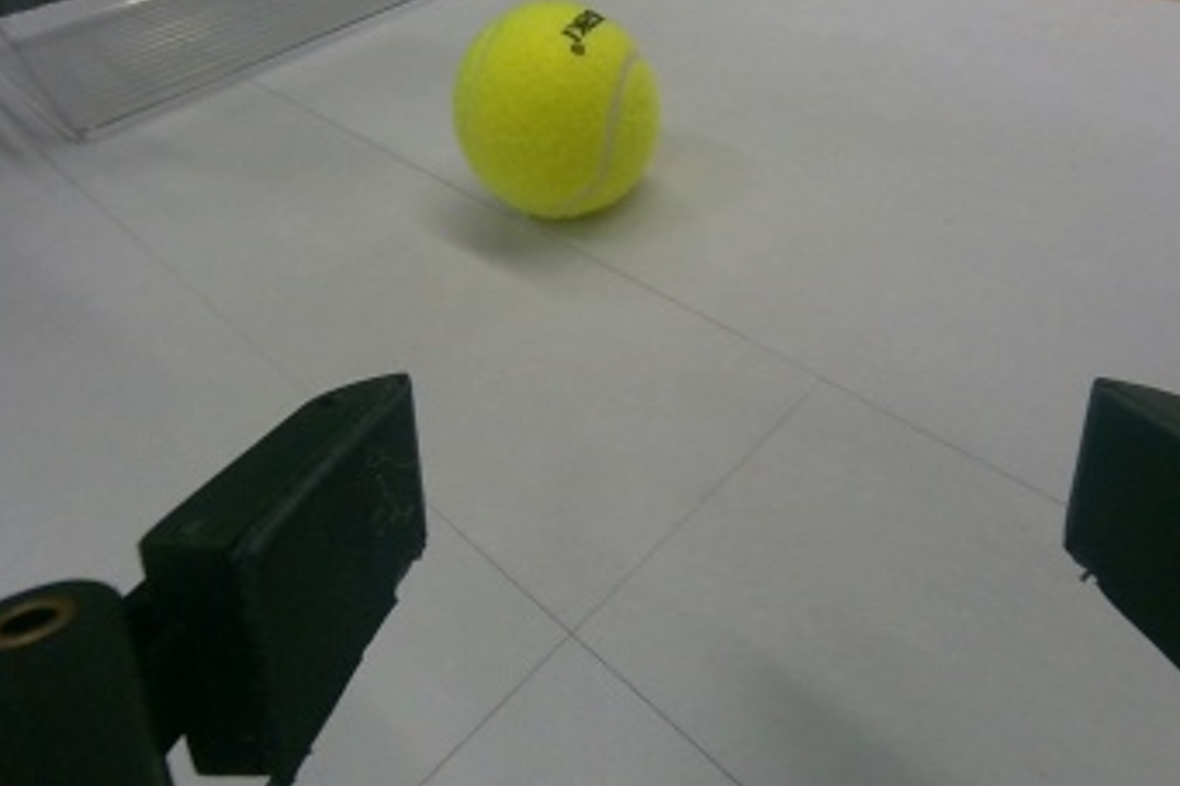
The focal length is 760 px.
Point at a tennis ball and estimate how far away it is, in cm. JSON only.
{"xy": [555, 81], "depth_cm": 21.6}
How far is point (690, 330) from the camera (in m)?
0.220
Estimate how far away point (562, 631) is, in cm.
15.9
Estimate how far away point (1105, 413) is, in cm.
9.0
